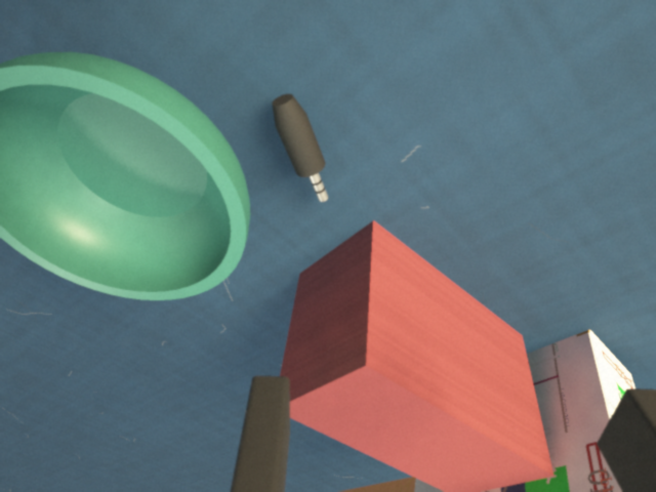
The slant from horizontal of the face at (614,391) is 90°.
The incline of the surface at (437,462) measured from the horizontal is 0°.
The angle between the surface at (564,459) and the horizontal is 78°.
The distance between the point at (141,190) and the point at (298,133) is 2.6 inches.
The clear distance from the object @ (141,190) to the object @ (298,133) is 0.6 inches.
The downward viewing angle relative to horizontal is 45°.
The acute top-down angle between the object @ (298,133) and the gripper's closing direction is 70°.
